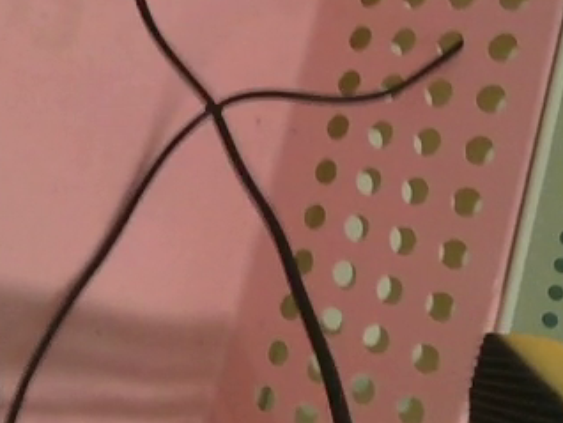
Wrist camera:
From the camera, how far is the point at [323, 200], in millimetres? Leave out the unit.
221
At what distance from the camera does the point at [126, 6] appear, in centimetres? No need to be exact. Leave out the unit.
18
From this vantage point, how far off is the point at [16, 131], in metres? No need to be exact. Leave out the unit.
0.16
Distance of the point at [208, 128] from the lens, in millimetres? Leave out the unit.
207
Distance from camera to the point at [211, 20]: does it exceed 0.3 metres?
No
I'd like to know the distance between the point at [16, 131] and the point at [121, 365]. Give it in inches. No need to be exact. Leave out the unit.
3
